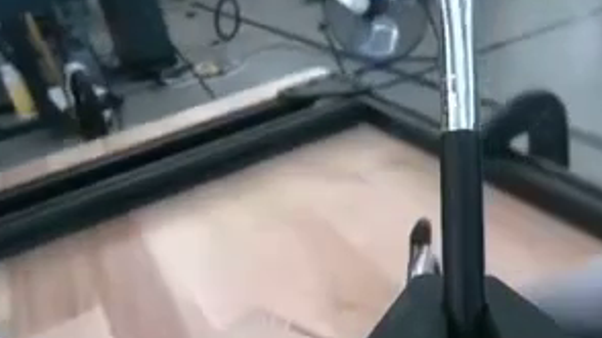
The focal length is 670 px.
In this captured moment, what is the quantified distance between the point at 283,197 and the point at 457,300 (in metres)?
0.35

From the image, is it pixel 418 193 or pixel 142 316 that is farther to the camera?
pixel 418 193

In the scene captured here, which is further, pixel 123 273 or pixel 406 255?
pixel 123 273

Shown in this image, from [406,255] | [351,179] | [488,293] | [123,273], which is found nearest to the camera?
[488,293]

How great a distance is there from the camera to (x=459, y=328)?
0.287 feet

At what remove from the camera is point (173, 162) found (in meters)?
0.49

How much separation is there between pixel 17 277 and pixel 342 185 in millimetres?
203

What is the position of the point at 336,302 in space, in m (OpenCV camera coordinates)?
(0.018, 0.065, 0.322)

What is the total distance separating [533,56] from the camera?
3.07m

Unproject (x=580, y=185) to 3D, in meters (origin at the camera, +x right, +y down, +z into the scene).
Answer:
(0.149, 0.009, 0.336)

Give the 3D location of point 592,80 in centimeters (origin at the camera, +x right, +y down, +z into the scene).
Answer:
(123.2, -37.3, 266.4)

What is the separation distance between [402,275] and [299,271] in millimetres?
57

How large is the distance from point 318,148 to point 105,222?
0.509ft

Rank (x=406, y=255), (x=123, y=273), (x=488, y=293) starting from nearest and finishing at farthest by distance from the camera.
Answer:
(x=488, y=293), (x=406, y=255), (x=123, y=273)

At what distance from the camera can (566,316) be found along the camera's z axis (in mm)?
101

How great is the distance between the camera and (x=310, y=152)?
0.49 m

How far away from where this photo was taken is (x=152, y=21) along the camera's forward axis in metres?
3.59

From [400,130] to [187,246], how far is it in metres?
0.17

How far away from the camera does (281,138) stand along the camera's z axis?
19.69 inches

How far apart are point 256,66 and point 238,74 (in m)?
0.12

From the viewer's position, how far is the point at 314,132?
0.51m

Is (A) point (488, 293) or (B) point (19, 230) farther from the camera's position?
(B) point (19, 230)

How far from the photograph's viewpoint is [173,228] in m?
0.43
